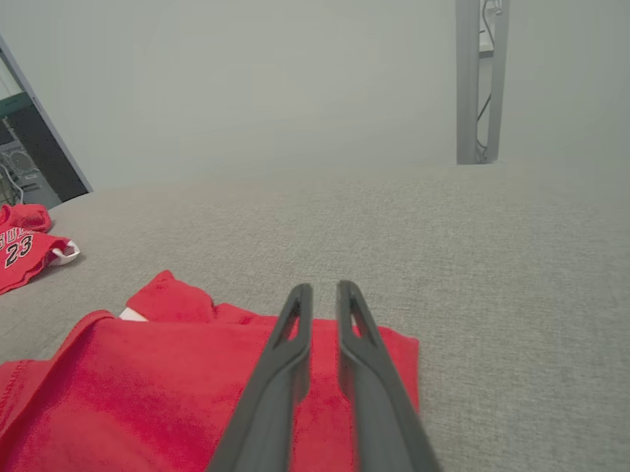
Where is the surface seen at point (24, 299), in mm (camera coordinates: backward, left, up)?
(-325, 264, -57)

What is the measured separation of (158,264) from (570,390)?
0.298m

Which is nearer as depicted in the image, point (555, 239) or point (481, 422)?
point (481, 422)

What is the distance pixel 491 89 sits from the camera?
22.81 inches

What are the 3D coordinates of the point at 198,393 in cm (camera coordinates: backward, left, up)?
(-15.4, 4.9, -6.7)

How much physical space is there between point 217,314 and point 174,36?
67.4 centimetres

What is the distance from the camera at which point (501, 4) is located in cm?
50.8

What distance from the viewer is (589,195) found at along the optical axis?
0.890 ft

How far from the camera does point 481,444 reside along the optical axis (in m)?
0.143

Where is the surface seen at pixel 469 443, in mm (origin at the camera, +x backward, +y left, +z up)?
(-144, -62, -84)

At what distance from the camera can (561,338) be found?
0.172m

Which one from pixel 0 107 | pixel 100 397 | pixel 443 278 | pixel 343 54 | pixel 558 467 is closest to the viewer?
pixel 558 467

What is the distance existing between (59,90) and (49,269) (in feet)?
2.356

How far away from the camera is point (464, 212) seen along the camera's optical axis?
28.4 cm

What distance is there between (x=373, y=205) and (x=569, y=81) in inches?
17.45

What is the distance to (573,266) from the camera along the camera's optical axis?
0.685 feet

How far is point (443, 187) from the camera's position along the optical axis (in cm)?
33.0

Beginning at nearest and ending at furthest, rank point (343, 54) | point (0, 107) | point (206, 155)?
point (343, 54) < point (206, 155) < point (0, 107)

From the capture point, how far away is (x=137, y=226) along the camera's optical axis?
40.1 cm

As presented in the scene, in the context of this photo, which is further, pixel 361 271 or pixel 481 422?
pixel 361 271

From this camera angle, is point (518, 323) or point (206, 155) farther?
point (206, 155)

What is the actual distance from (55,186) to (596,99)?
5.478 ft

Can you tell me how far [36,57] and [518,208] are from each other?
104.4cm
